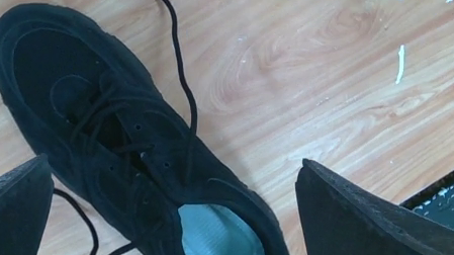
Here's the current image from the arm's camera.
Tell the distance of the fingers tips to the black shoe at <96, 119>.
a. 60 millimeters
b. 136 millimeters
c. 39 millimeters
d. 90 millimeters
b. 136 millimeters
